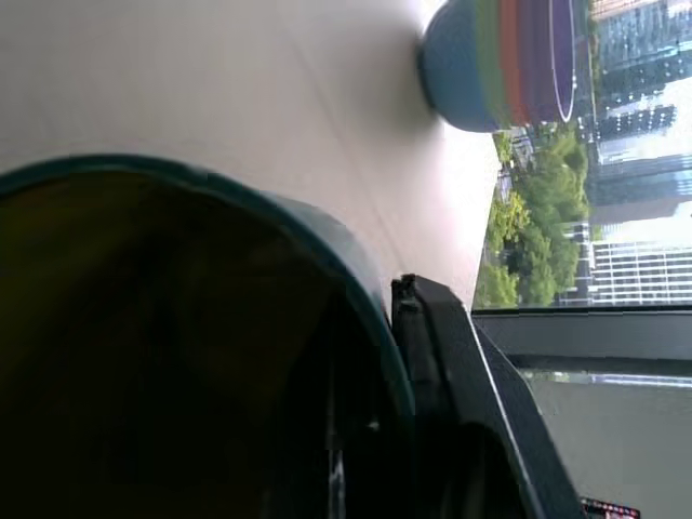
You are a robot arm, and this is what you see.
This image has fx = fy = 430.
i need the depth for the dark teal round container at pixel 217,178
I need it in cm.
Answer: 6.0
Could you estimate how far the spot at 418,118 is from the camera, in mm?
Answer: 359
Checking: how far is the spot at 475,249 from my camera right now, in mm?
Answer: 530
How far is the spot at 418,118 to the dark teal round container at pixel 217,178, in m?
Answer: 0.329
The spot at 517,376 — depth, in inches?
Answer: 2.6
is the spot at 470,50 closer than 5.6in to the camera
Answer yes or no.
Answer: no
